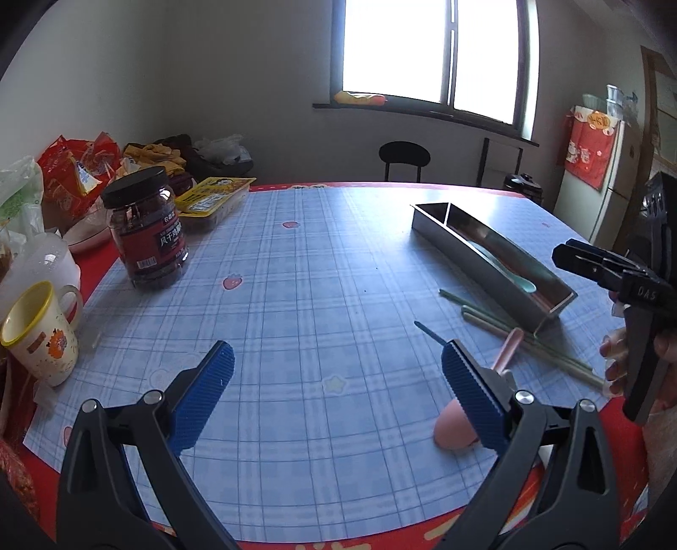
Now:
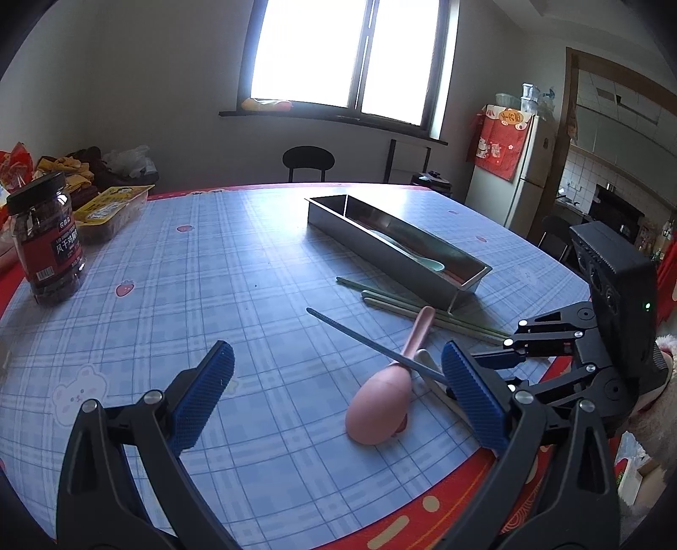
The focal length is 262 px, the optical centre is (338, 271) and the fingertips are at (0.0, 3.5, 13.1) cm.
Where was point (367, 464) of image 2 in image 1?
[443, 466]
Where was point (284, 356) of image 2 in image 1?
[389, 362]
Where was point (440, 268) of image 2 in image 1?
[532, 290]
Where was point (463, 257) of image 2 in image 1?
[553, 279]
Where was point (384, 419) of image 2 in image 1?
[465, 428]
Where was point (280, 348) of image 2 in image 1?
[386, 354]
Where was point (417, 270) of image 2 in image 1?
[511, 289]
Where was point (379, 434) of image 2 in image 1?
[459, 442]
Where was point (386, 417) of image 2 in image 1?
[469, 428]
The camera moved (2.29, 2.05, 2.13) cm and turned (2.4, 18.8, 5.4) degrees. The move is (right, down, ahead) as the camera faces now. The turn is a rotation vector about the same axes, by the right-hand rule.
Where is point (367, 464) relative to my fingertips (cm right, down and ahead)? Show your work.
In image 1: (443, 466)
Lens distortion: too large to triangulate
Estimated depth ≈ 12.8 cm
Right of the camera ≈ 1.8 cm
Down from the camera ≈ 11.9 cm
From the fingertips = (right, down, depth) - fingertips = (1.8, 11.9, 12.8) - (0.0, 3.5, 13.1) = (1.8, 8.4, -0.3) cm
Between the fingers? no
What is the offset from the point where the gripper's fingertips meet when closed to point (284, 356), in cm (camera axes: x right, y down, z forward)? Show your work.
In image 1: (389, 362)
Lens distortion: too large to triangulate
Estimated depth ≈ 19.4 cm
Right of the camera ≈ -4.3 cm
Down from the camera ≈ 6.7 cm
From the fingertips = (right, down, depth) - fingertips = (-4.3, 6.7, 19.4) - (0.0, 3.5, 13.1) = (-4.3, 3.2, 6.3) cm
Between the fingers? no
